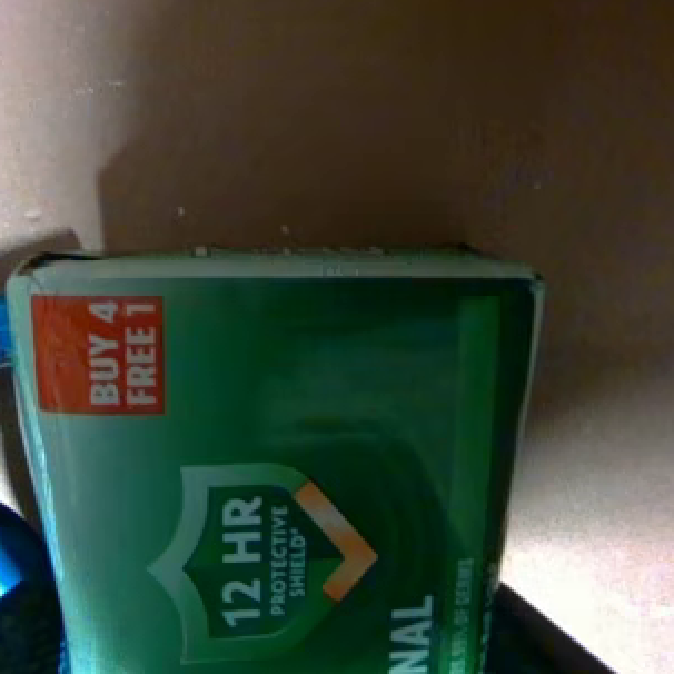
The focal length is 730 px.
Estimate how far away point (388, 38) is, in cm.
8.9
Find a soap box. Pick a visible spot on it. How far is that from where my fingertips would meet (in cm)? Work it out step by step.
Where the fingertips would meet: at (260, 637), depth ~ 9.5 cm
Soap box: at (272, 397), depth ~ 6.8 cm
Ahead = object depth - fingertip depth = 6.8 - 9.5 = -2.7 cm
Right of the fingertips ~ 0.1 cm
Down from the fingertips ~ -3.3 cm
Straight-line distance = sqrt(ahead**2 + right**2 + down**2) = sqrt((-2.7)**2 + 0.1**2 + (-3.3)**2) = 4.3 cm
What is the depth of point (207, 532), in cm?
7.1
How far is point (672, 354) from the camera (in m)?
0.101
